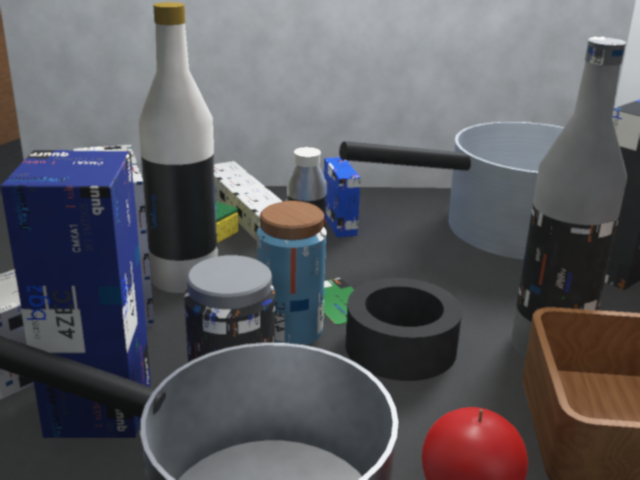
<question>camera to the jar located at (294,268) distance pls</question>
<answer>In this image, the depth of the jar located at (294,268) is roughly 70.2 cm.</answer>
<question>Which one is closer to the lens, the bottle located at (575,200) or the box located at (79,278), in this image?</question>
<answer>Between the bottle located at (575,200) and the box located at (79,278), the one more in the foreground is the box.</answer>
<question>Work out how far the point at (259,300) is from the camera's viewpoint.</question>
<answer>Seen from the camera, the point at (259,300) lies at a depth of 62.9 cm.</answer>
<question>The point at (202,461) and the point at (245,51): which is further from the camera?</question>
<answer>Of the point at (202,461) and the point at (245,51), the one with the larger depth is the point at (245,51).</answer>
<question>The point at (265,249) closer than the point at (99,89)?</question>
<answer>Yes</answer>
<question>Depth order question: does the point at (76,81) come after the point at (568,289) going away from the camera?</question>
<answer>Yes</answer>
<question>Judging from the image, how far is the point at (202,461) from the bottle located at (575,200)?</question>
<answer>The actual distance between the point at (202,461) and the bottle located at (575,200) is close to 38.1 cm.</answer>
<question>Please determine how far apart the box located at (79,278) and the jar located at (294,268) are.</question>
<answer>The direct distance between the box located at (79,278) and the jar located at (294,268) works out to 21.0 cm.</answer>
